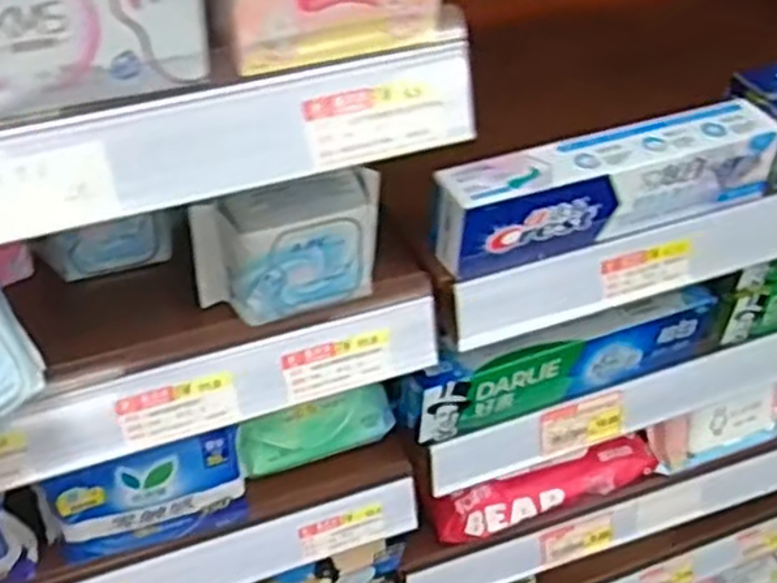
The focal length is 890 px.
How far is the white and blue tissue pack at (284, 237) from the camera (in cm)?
47.6
